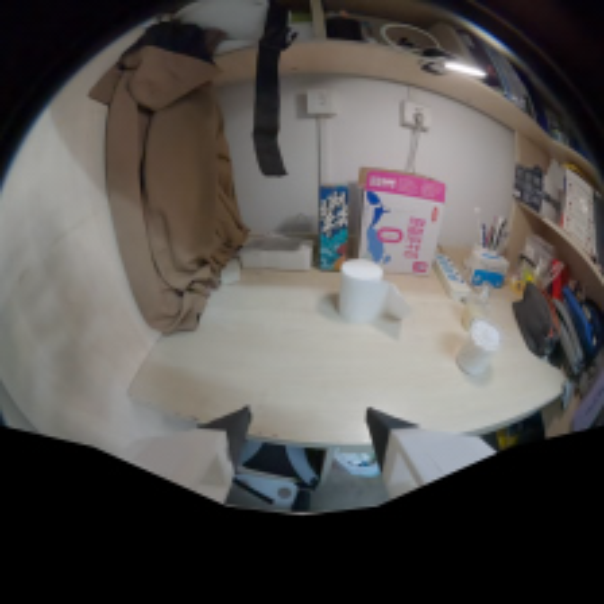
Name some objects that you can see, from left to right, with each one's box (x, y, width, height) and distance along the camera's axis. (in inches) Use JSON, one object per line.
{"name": "brown jacket", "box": [89, 46, 159, 288], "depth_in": 14.0}
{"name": "white box", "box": [240, 235, 73, 35], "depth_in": 24.6}
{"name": "blue box", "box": [318, 186, 30, 86], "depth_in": 20.6}
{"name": "white paper roll", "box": [340, 259, 70, 65], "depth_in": 16.9}
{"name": "pink and white box", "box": [359, 167, 86, 108], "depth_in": 20.7}
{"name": "white paper roll", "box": [456, 318, 46, 57], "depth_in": 12.3}

